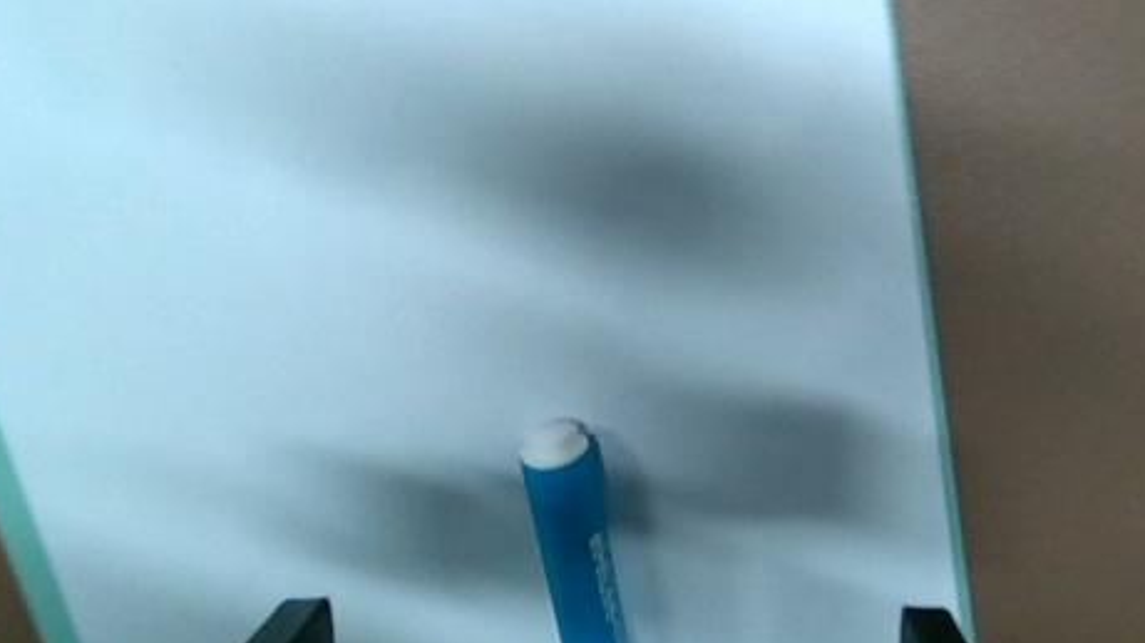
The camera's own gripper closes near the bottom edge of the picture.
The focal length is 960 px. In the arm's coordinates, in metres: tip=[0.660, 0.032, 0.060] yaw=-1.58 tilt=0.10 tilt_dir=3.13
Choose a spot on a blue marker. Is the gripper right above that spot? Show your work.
Blue marker: pixel (565, 475)
Spot straight below the gripper: (639, 485)
Gap right in the picture ≈ -0.015 m
Gap up in the picture ≈ 0.008 m
Picture right, in the arm's axes = (cos(yaw), sin(yaw)) = (cos(-1.58), sin(-1.58)) = (-0.009, -1.000)
Picture up, in the arm's axes = (-sin(yaw), cos(yaw)) = (1.000, -0.009)
Move = gap right × picture right + gap up × picture up = -0.015 × (-0.009, -1.000) + 0.008 × (1.000, -0.009) = (0.008, 0.015) m
New position = tip + move = (0.660, 0.032) + (0.008, 0.015) = (0.668, 0.047) m
Distance to move = √(0.008² + 0.015²) = 0.017 m
Lined up (within 0.02 m)? 0.017 < 0.02, so yes
